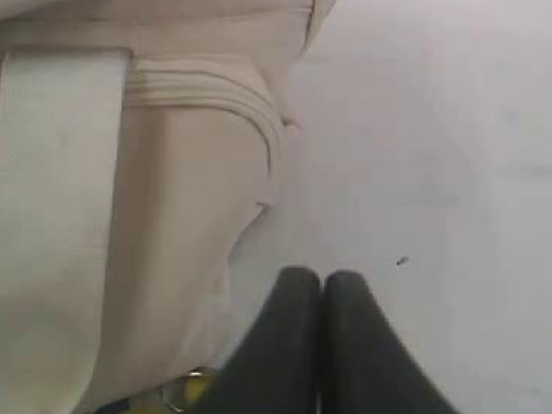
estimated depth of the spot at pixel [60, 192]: 0.233 m.
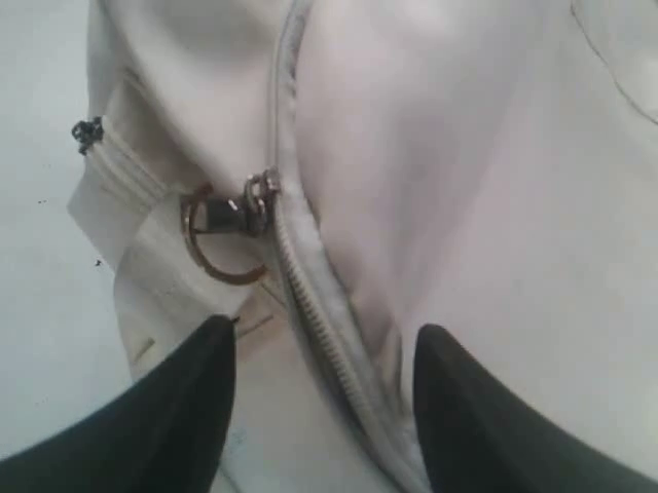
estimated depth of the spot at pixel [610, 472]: 0.066 m.
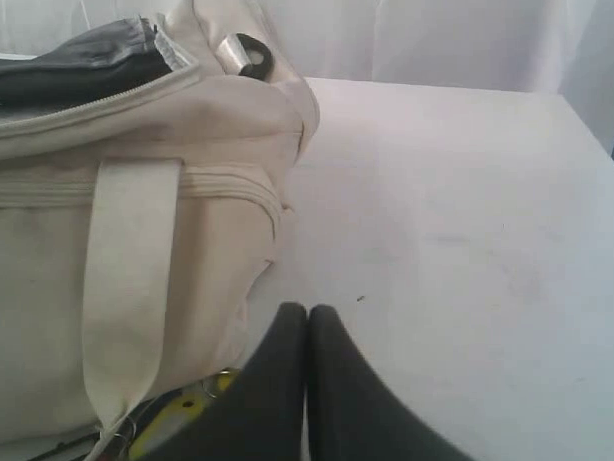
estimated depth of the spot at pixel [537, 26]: 0.709 m.
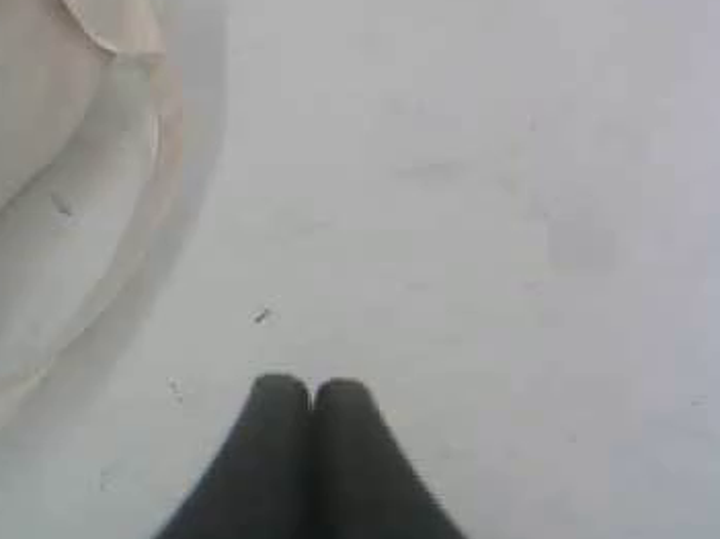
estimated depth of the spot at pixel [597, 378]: 0.339 m.
